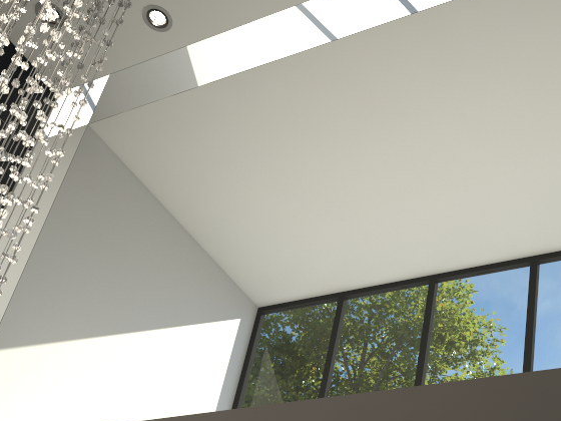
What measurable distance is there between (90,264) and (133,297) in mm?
461

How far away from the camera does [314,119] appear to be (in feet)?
20.4

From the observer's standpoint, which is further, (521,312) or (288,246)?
(288,246)

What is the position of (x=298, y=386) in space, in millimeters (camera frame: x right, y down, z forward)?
(134, 1455, 7149)

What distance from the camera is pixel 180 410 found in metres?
6.80

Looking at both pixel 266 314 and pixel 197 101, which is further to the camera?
pixel 266 314

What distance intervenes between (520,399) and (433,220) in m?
3.53

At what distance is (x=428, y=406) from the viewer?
3.42 metres

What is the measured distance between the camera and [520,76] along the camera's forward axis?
555 centimetres

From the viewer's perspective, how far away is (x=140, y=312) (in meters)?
6.70

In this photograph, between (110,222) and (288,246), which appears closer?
(110,222)

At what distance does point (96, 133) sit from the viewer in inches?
267

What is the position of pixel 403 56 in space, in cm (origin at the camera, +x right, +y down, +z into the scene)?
(77, -94, 565)

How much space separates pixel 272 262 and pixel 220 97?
1742mm

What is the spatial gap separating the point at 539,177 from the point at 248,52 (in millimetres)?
2151

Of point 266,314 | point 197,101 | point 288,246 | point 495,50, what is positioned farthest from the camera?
point 266,314

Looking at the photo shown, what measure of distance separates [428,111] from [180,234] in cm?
245

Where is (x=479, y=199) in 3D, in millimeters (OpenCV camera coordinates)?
(1461, -84, 6405)

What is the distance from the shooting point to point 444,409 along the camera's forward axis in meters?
3.37

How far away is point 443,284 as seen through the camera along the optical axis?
7058 mm

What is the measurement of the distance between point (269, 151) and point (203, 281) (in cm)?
149

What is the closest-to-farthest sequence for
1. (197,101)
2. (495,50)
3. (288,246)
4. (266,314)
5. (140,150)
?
1. (495,50)
2. (197,101)
3. (140,150)
4. (288,246)
5. (266,314)

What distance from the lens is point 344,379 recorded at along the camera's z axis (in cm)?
693
